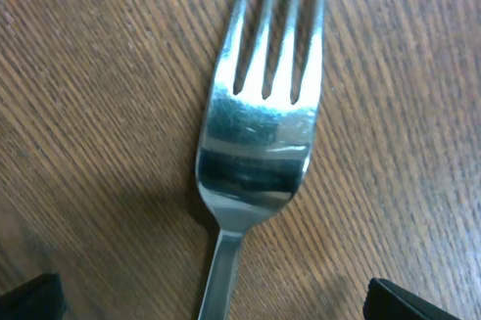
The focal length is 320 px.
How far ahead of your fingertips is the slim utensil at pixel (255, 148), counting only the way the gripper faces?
Approx. 0.5 cm

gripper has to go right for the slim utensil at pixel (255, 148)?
Yes

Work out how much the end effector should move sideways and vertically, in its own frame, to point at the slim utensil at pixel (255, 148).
1.1 cm right, 4.3 cm up

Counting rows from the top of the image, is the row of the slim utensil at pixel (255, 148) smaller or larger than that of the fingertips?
Smaller

